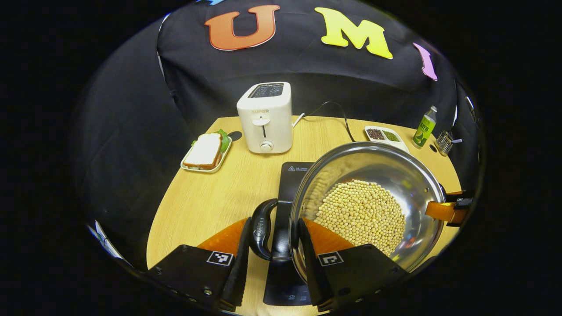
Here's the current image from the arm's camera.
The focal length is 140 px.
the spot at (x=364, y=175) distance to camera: 20.8cm.
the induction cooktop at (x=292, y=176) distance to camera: 26.8cm.
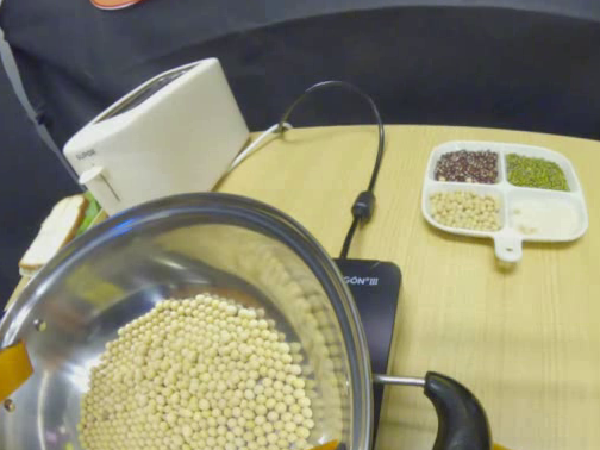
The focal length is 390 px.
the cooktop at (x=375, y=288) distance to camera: 23.0cm.
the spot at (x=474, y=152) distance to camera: 38.3cm.
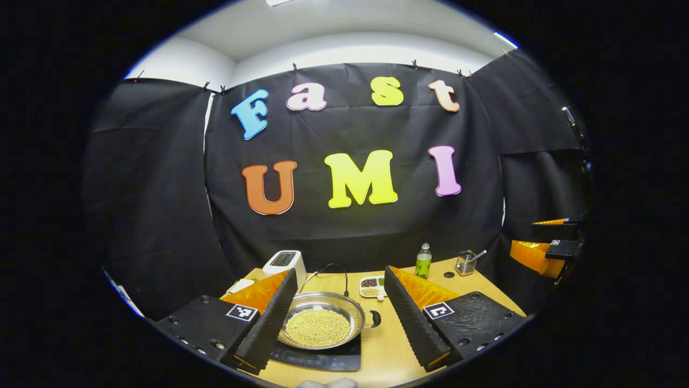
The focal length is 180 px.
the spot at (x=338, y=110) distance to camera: 75.3cm.
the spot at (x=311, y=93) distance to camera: 74.1cm.
